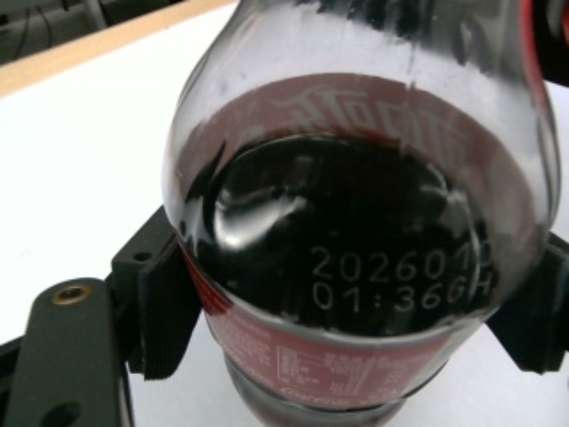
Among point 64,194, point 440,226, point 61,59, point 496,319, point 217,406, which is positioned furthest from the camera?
point 61,59

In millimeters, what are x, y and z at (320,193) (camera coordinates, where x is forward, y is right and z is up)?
(59, 6, 3)

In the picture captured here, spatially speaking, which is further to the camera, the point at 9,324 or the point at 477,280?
the point at 9,324

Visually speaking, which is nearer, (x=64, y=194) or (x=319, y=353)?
(x=319, y=353)

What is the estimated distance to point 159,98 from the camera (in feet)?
1.169

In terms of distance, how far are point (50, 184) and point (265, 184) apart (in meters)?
0.272

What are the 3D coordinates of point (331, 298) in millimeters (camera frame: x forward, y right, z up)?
(60, 8, -13)

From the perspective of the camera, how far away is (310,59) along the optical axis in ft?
0.203

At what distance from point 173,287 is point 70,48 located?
43.4 centimetres

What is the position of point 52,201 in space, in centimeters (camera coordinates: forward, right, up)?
(26.8, -15.7, 0.8)

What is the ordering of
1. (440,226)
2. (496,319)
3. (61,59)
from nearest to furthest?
(440,226) < (496,319) < (61,59)

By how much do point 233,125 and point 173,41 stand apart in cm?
42.3

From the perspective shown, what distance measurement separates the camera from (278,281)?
61 millimetres

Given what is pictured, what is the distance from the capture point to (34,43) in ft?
4.548

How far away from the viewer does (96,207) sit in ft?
0.872

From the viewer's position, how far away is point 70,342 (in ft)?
0.203

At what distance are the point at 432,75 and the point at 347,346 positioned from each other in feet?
0.149

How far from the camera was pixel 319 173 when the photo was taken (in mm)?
59

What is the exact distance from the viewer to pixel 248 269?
6.3 centimetres

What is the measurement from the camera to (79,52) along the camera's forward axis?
411 millimetres

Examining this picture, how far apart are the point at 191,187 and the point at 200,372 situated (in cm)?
15.4
